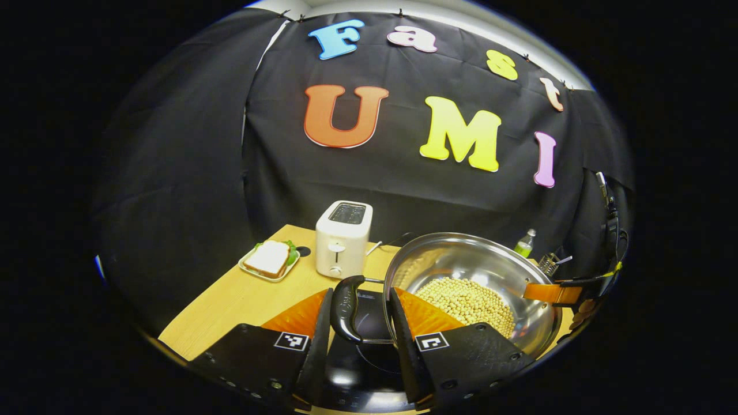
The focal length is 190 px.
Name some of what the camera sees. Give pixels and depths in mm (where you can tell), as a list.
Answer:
- black induction cooktop (357, 369)
- sandwich (269, 260): 391 mm
- white toaster (343, 239): 384 mm
- steel pot (479, 271): 225 mm

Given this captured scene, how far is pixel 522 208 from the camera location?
584 mm

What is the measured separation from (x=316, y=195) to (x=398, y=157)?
0.343 meters

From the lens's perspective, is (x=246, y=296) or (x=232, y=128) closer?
(x=246, y=296)

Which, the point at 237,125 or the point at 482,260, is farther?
the point at 237,125

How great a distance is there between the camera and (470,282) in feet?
0.718

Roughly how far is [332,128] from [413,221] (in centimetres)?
49.0

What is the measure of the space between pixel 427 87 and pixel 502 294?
0.764m

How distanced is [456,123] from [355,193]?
50.0 centimetres

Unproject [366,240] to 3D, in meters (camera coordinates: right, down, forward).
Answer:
(-0.001, 0.074, 0.404)

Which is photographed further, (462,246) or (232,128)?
(232,128)

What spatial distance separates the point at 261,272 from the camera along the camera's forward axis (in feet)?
1.183

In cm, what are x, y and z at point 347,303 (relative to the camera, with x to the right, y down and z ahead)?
(-1.3, 7.2, 11.1)

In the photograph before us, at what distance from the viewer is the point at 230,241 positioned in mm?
601

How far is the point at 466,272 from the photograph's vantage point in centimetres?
22.8

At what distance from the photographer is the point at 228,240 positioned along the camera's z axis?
59.3cm

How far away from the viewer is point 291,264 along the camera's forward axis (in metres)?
0.430

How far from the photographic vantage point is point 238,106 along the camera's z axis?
48.2 centimetres
